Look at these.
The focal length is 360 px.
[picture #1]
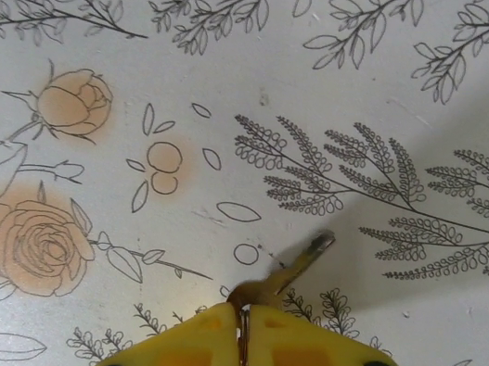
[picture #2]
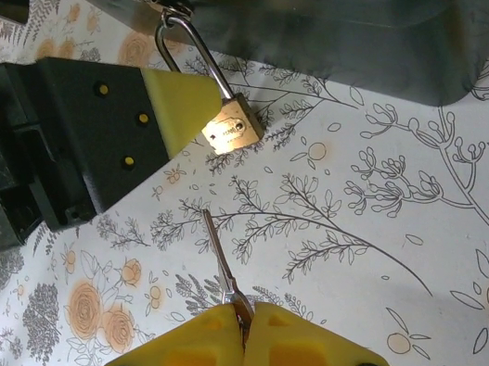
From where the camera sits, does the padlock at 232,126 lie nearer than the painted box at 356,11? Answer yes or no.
no
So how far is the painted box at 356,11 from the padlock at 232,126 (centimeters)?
9.9 centimeters
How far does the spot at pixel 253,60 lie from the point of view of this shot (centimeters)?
20.7 centimeters
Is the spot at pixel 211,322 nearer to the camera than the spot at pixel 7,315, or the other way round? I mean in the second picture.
the spot at pixel 211,322
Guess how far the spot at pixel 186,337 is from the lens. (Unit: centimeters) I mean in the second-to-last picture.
7.3 centimeters
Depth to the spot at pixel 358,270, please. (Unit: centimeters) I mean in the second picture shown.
15.7 centimeters
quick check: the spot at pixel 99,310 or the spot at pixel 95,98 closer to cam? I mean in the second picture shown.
the spot at pixel 95,98
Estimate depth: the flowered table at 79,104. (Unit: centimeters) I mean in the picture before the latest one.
9.0 centimeters
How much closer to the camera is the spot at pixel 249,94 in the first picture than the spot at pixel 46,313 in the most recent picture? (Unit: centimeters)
19.7 centimeters
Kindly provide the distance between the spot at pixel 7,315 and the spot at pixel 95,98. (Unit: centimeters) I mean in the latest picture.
29.1 centimeters
